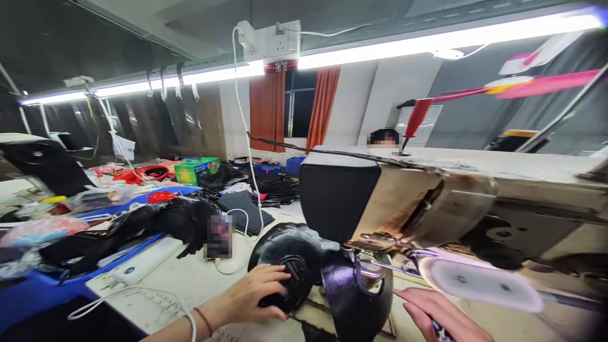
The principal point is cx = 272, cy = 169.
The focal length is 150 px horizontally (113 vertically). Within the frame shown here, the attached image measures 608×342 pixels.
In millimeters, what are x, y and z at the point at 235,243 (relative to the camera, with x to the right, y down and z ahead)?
(-127, 338, 511)

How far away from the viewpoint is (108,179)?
103.0 centimetres

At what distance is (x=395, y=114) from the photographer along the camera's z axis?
2.713 meters

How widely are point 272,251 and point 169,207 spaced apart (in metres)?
0.390

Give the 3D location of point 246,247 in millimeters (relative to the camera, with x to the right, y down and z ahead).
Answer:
(-85, 342, 491)

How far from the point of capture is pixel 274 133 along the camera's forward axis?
3372 millimetres

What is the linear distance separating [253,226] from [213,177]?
0.857 meters

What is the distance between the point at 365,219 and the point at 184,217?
0.555 metres

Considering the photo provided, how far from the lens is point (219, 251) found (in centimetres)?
46.4

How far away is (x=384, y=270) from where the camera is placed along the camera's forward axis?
254mm

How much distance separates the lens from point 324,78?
264.4 centimetres

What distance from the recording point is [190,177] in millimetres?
1181

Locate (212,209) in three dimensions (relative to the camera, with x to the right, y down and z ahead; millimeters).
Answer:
(-236, 208, 582)

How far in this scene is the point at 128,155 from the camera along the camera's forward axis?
47.45 inches

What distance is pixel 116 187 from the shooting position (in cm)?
77.9
